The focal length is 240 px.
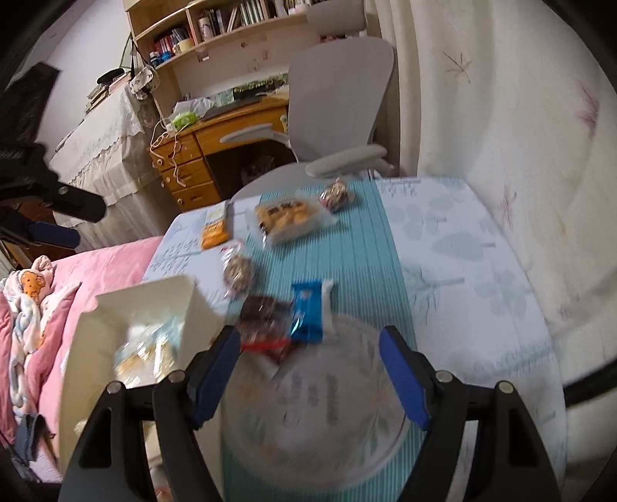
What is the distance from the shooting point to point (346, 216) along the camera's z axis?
376mm

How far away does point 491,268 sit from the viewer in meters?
0.26

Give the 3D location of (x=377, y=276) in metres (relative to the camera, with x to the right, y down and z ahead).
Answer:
(0.085, 0.013, 0.292)

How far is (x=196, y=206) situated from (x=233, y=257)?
3.929 feet

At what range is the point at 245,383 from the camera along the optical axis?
0.23 meters

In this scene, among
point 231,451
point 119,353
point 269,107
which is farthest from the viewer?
point 269,107

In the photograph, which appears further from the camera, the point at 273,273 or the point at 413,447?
the point at 273,273

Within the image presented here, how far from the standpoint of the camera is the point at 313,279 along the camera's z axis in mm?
308

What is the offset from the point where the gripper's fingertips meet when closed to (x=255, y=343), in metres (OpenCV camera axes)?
(-0.058, 0.045, 0.107)

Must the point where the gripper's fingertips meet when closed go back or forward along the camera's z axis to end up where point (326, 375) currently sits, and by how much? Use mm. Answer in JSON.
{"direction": "forward", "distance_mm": 96}

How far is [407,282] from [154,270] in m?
0.44

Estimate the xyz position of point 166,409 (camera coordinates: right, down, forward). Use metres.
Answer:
(-0.046, 0.045, 0.055)

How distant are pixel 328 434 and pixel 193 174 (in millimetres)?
1323

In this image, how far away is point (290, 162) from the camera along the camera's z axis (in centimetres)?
150.2

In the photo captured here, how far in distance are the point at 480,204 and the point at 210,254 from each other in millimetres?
496

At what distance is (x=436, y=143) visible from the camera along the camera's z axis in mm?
365

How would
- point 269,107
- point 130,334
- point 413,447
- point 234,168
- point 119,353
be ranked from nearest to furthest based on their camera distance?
1. point 413,447
2. point 119,353
3. point 130,334
4. point 269,107
5. point 234,168

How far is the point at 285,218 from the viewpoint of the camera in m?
0.34

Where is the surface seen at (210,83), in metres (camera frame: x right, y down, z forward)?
(-0.660, -1.209, 1.118)

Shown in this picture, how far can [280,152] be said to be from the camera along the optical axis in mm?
1481

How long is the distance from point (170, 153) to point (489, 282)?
1.38 m

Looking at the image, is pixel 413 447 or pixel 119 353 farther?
pixel 119 353

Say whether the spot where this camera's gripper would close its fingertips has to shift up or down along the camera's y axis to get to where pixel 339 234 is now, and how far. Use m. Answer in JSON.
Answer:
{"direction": "up", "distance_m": 0.085}

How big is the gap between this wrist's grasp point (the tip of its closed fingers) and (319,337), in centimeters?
12.3

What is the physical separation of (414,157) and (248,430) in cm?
62.9

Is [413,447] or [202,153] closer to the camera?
[413,447]

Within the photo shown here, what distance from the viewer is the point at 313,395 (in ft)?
0.70
